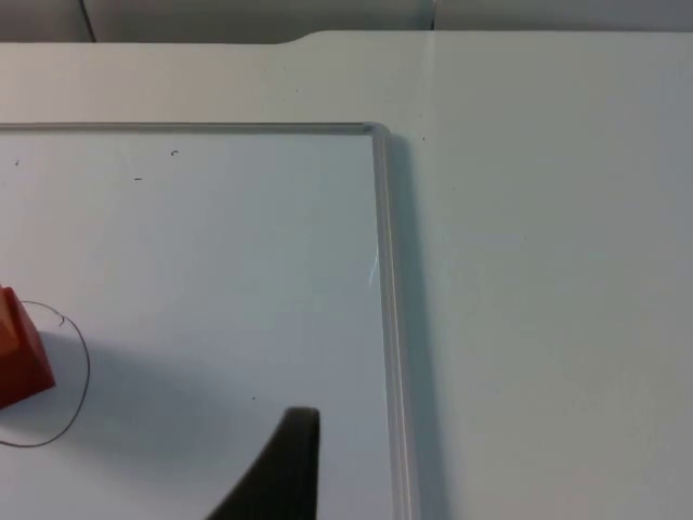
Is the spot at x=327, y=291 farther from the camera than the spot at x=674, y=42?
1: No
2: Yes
1
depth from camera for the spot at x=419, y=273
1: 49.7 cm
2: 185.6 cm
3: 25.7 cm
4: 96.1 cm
1
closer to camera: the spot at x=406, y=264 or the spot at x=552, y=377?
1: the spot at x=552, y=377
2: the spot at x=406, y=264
1
